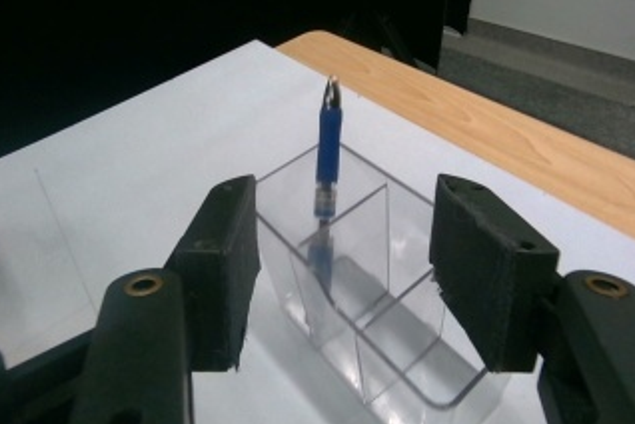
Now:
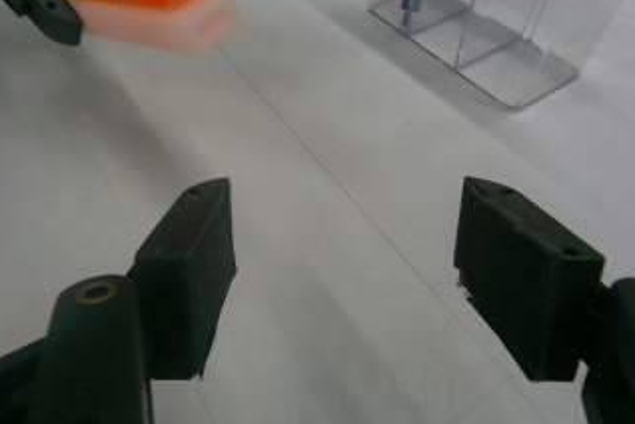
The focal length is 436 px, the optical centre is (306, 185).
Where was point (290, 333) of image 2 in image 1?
out of view
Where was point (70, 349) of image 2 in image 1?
on the gripper
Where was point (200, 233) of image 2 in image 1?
on the gripper
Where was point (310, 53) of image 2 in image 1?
[218, 383]
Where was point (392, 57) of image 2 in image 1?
[302, 382]
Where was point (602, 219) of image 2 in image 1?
out of view
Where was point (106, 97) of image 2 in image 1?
out of view
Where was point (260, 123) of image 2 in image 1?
out of view
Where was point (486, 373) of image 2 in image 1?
out of view
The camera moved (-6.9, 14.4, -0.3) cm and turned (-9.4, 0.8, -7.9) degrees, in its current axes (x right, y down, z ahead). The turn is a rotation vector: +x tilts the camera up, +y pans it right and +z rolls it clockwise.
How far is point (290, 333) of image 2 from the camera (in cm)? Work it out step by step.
Same point in image 1: out of view, so can't triangulate
Depth ≈ 16.1 cm
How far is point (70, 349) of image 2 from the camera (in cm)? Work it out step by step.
Same point in image 1: it moves with the camera, so can't triangulate
Depth ≈ 5.5 cm
